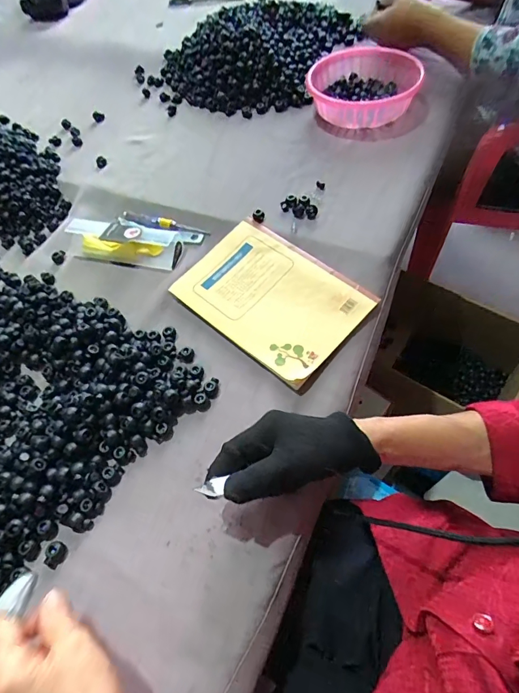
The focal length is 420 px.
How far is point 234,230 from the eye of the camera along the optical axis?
1.766ft

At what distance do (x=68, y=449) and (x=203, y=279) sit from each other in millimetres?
243

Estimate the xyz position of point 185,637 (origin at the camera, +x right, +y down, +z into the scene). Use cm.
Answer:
(-5.8, 22.8, 32.8)

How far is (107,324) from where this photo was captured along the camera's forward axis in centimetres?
47.9

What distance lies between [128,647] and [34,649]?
0.085 m

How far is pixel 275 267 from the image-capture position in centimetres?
50.6

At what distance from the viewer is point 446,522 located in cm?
42.2

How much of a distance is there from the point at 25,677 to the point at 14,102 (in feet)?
3.055

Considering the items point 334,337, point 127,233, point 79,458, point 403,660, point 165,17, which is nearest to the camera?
point 403,660

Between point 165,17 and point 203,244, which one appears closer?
point 203,244

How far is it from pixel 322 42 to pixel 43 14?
0.763m

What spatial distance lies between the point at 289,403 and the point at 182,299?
18.9 centimetres

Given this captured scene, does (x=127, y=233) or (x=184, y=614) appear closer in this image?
(x=184, y=614)

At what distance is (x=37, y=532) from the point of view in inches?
14.71

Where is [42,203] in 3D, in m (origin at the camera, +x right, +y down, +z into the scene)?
(-0.330, -0.217, 0.635)

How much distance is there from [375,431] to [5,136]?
0.757m

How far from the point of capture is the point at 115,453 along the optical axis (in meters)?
0.407

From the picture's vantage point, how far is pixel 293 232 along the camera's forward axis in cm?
52.6

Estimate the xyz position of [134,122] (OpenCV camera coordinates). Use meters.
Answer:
(-0.220, -0.393, 0.735)

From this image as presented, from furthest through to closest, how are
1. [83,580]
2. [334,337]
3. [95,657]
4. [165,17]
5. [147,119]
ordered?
[165,17] > [147,119] > [334,337] > [83,580] > [95,657]

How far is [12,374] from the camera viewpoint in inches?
18.80

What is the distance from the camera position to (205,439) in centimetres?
41.7

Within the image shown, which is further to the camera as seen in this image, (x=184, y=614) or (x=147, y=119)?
(x=147, y=119)
